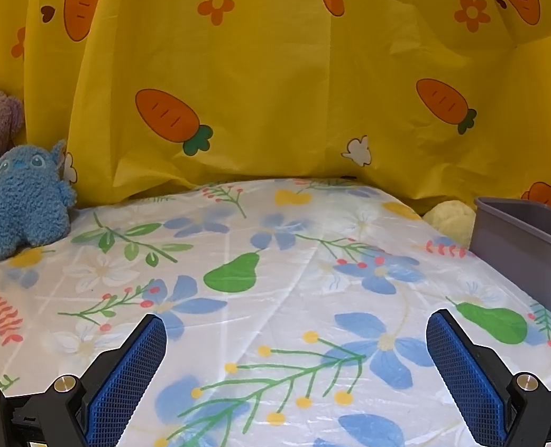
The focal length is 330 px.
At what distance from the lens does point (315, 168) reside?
22.97 inches

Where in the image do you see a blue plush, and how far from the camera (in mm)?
[20,203], 382 mm

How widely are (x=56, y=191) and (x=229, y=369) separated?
42.7 cm

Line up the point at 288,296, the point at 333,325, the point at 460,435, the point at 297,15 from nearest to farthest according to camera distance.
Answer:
the point at 460,435, the point at 333,325, the point at 288,296, the point at 297,15

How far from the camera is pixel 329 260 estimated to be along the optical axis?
0.384 m

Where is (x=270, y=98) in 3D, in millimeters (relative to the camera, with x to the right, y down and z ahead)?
(-10, -207, 505)

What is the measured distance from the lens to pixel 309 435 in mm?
179

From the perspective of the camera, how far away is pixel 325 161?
0.566 m

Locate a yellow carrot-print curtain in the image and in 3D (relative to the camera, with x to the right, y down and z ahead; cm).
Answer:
[301, 50], at (3.7, -27.0, 45.2)

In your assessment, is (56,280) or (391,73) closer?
(56,280)

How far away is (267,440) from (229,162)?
49.4 centimetres

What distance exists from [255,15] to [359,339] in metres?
0.485

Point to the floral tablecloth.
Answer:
(248, 314)

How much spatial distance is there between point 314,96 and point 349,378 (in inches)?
16.56

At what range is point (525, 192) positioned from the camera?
0.534m

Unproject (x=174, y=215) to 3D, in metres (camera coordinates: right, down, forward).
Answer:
(-0.161, -0.013, 0.499)

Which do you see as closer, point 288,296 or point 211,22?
point 288,296

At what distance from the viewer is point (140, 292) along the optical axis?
0.325m

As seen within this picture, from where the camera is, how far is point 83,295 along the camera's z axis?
31.2 cm

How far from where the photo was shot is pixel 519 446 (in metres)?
0.038
